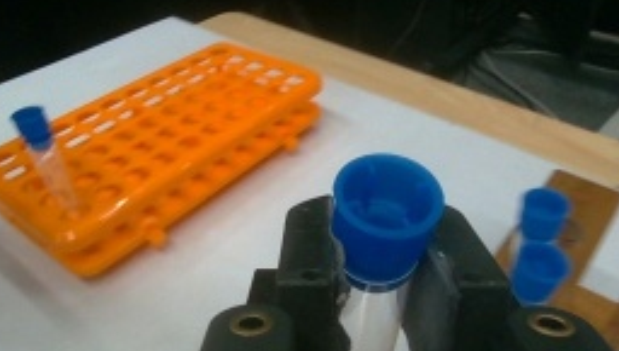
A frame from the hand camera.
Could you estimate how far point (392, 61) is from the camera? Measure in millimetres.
around 1707 mm
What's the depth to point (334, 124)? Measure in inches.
around 18.3 in
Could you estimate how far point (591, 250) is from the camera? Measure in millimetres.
around 221 mm
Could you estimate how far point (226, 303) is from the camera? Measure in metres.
around 0.313 m
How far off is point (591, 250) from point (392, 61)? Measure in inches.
around 60.8 in
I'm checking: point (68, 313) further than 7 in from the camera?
yep
